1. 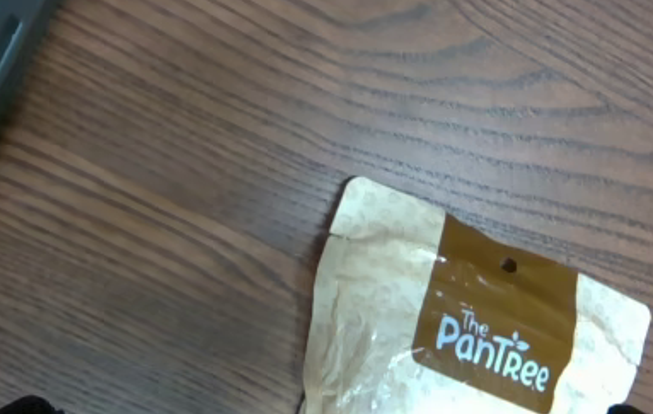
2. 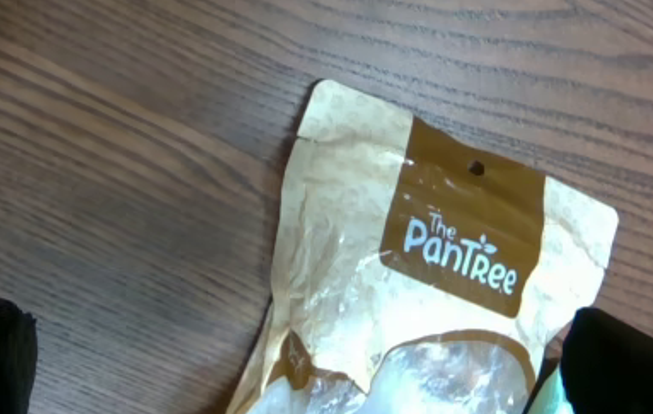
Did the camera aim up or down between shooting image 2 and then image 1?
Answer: up
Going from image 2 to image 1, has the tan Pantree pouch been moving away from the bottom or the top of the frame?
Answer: the top
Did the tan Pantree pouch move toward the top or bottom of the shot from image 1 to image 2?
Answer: top
